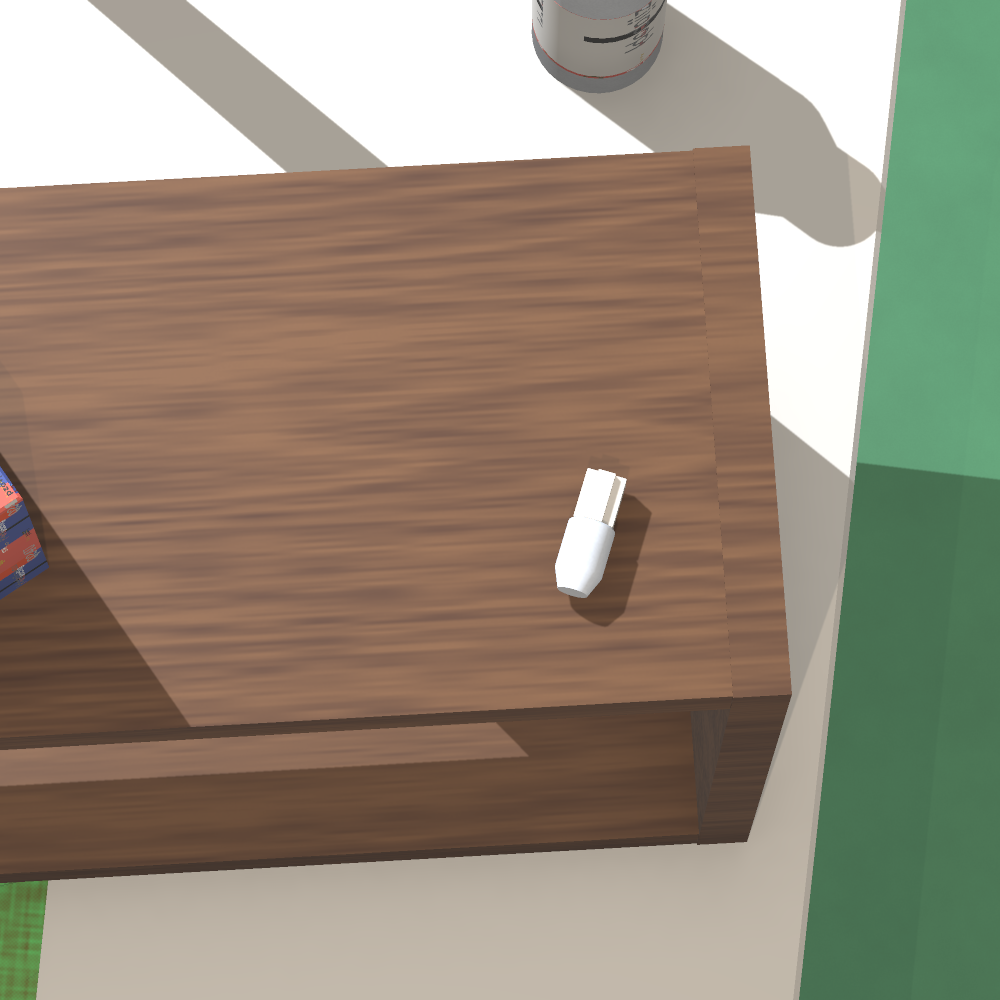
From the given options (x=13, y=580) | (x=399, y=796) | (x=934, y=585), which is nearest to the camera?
(x=13, y=580)

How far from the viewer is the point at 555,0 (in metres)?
1.487

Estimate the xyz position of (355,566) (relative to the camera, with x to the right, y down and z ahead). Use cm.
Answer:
(-4.1, 1.9, 127.7)

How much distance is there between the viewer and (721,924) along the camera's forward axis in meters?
1.480

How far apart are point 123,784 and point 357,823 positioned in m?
0.078

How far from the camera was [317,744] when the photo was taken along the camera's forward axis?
4.849ft

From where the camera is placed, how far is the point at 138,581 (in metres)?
1.275

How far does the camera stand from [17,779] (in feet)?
4.838

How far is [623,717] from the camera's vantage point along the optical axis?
148.0cm

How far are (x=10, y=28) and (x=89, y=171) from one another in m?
0.060

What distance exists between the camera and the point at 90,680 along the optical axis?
126.8 centimetres

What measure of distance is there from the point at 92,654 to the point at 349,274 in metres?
0.134

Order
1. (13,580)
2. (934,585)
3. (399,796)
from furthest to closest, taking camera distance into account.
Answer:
(934,585) → (399,796) → (13,580)

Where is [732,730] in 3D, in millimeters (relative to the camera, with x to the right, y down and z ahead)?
(68, 68, 1310)

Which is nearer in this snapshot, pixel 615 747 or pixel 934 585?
pixel 615 747

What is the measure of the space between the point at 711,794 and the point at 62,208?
0.922ft

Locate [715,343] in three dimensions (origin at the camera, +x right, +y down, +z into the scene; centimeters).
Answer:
(6.2, -4.5, 129.4)

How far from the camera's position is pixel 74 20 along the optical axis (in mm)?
1561

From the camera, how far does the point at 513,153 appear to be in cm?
154.9

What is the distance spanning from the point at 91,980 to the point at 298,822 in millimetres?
86

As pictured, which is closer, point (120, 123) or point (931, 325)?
point (120, 123)

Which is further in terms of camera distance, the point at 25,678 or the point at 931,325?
the point at 931,325

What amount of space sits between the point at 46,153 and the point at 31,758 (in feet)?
0.715
